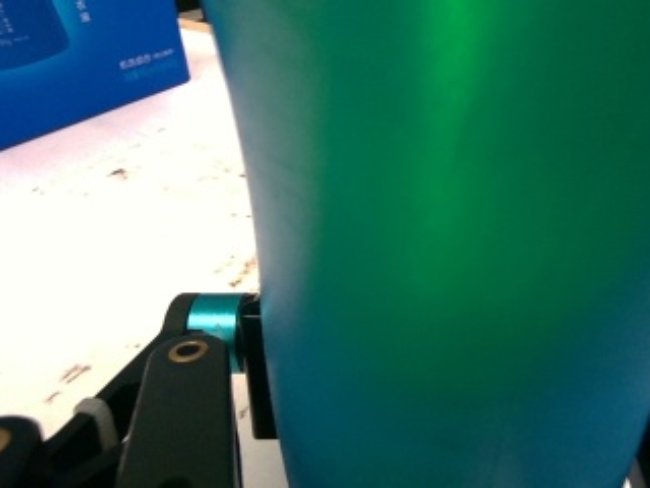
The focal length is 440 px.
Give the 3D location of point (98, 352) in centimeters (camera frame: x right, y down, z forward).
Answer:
(-8.4, 4.1, 17.2)

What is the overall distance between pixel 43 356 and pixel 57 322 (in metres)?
0.017

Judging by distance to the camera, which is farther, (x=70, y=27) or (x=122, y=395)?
(x=70, y=27)

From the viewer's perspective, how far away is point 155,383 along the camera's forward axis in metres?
0.069

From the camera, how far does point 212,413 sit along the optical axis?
0.062 metres

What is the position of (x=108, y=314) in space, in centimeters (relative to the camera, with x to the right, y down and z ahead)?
(-8.7, 2.8, 18.6)

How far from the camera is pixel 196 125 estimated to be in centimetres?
32.3

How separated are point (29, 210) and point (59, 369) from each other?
119 millimetres

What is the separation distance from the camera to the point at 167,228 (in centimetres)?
22.9

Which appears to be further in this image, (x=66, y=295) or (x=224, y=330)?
(x=66, y=295)

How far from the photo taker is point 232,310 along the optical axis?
9.1 centimetres

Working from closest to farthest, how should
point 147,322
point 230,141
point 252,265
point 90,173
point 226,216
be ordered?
point 147,322 → point 252,265 → point 226,216 → point 90,173 → point 230,141

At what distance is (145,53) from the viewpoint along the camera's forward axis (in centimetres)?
35.3

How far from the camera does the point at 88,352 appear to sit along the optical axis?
0.172 m

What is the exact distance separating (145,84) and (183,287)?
235mm

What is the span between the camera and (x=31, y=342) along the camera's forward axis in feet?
0.582

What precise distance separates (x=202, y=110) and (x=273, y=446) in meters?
0.271

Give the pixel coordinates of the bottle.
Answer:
[462,245]
